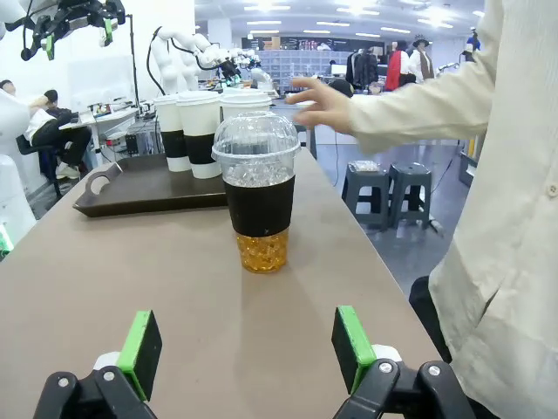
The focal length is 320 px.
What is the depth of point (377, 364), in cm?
8.7
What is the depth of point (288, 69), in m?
5.515
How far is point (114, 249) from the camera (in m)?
0.415
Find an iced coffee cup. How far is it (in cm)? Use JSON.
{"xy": [256, 147], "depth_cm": 28.8}
